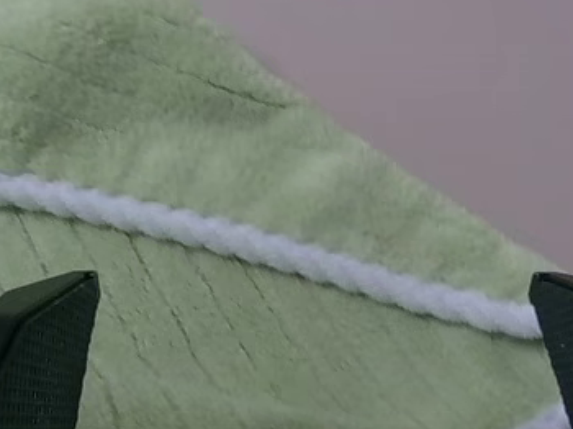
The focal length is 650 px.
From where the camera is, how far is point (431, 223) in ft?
0.576

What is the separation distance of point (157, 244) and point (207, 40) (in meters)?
0.059

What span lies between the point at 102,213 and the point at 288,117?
0.060m

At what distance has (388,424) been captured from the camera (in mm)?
144

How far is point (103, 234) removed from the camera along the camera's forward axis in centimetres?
16.2

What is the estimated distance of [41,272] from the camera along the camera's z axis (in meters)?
0.152

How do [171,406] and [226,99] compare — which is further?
[226,99]

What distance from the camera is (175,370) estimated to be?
0.144 m

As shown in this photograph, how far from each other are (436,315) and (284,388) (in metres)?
0.043

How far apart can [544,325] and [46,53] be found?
0.441 ft

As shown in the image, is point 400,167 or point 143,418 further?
point 400,167

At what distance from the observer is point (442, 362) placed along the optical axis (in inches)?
6.23

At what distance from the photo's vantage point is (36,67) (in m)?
0.164

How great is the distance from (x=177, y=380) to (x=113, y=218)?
4.5cm

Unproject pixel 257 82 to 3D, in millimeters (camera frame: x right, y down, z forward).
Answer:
(-8, -37, 185)

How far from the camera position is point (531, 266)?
17.0 centimetres

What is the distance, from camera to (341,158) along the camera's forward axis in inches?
7.19

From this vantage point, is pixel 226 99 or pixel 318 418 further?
pixel 226 99

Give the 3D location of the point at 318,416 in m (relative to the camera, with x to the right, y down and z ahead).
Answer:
(0.007, 0.044, 0.139)

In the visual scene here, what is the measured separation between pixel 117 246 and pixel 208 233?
0.023m

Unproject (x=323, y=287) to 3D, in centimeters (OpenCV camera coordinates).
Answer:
(0.9, 1.9, 16.4)
